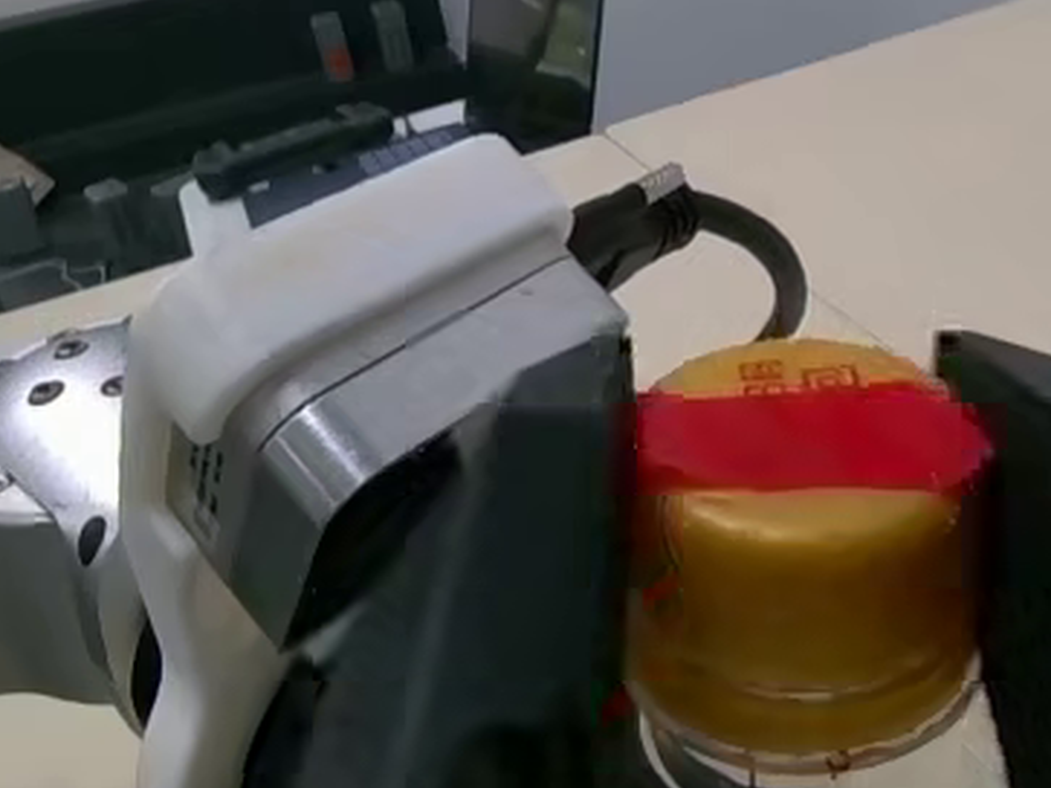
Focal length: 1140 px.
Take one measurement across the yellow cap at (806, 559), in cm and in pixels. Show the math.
Real size ~ 3.4 cm
Edges: (796, 762), (818, 340)
Apparent size = sqrt((818 - 796)**2 + (762 - 340)**2) = 423 px
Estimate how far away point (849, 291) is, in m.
0.499
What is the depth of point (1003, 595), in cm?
8.5
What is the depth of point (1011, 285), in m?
0.485
